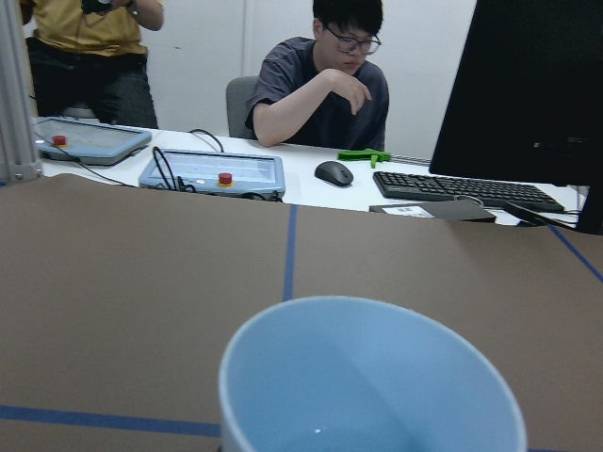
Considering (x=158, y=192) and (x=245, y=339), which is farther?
(x=158, y=192)

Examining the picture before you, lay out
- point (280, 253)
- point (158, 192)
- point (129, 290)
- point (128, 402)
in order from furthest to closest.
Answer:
point (158, 192)
point (280, 253)
point (129, 290)
point (128, 402)

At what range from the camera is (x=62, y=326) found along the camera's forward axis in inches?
14.55

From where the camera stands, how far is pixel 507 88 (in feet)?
2.241

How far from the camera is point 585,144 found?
2.480ft

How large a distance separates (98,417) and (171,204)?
0.351 meters

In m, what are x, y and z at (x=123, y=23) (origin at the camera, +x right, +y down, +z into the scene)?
(-0.620, -0.704, 1.514)

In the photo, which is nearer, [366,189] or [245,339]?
[245,339]

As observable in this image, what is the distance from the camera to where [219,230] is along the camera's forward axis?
0.553m

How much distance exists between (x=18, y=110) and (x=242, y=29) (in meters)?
1.793

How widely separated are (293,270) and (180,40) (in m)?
2.056

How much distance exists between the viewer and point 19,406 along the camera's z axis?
29.6 centimetres

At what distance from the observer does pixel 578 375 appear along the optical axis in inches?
15.10

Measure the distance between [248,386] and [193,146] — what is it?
1.049m

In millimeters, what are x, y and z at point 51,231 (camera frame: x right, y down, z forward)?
(-291, 8, 505)

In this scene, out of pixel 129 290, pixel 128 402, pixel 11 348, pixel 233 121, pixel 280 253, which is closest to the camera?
pixel 128 402

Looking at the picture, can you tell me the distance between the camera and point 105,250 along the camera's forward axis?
48.2 centimetres

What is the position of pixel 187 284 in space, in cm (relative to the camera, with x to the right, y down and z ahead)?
(-11.6, 6.1, 44.1)

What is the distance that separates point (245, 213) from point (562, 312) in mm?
401

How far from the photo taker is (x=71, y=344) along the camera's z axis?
352 mm

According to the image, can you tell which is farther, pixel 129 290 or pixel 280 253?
pixel 280 253

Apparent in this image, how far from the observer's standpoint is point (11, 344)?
345 millimetres

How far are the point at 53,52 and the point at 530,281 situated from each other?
1.594 meters
